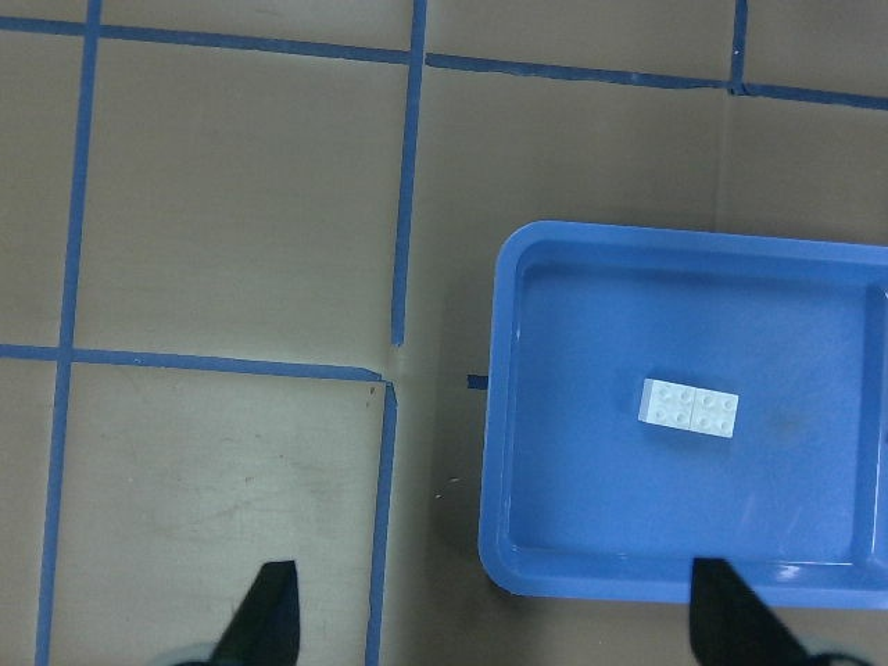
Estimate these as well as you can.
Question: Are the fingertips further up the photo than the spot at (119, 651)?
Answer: Yes.

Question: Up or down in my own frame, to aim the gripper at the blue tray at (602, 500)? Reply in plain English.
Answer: In the gripper's frame, pointing straight at the blue tray at (602, 500) requires the gripper to move down.

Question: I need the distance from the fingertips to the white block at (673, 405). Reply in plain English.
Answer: Distance from the fingertips to the white block at (673, 405): 13.7 in.

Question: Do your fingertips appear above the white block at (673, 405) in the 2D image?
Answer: No.

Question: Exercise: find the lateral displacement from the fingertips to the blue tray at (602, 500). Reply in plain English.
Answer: Measured left/right from the fingertips, the blue tray at (602, 500) sits 4.0 in right.

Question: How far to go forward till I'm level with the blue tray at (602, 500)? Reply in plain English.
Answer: The forward distance from the fingertips along the gripper's axis to the blue tray at (602, 500) is 12.5 in.

